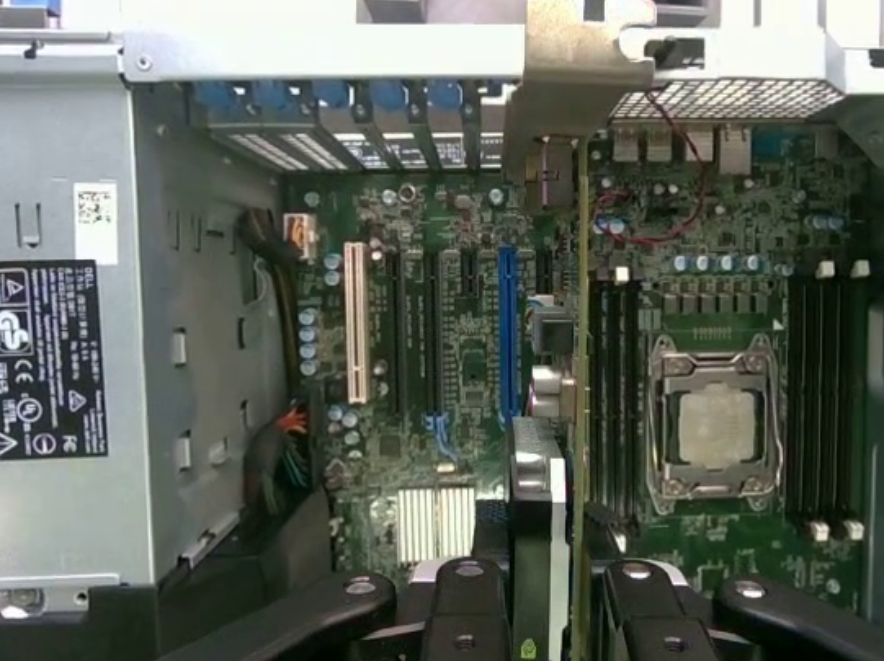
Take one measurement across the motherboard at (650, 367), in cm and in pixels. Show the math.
Real size ≈ 31.5 cm
Edges: (299, 367), (860, 367)
Size in the image = 860 − 299 = 561 px
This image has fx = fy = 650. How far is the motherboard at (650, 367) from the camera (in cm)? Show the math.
Distance from the camera = focal length × real size / size in the image = 650 × 31.5 / 561 = 36.5 cm
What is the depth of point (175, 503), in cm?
22.6
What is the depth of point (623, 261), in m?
0.358
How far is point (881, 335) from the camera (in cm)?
36.1
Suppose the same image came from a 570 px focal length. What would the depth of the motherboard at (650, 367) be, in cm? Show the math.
Distance from the camera = focal length × real size / size in the image = 570 × 31.5 / 561 = 32.0 cm
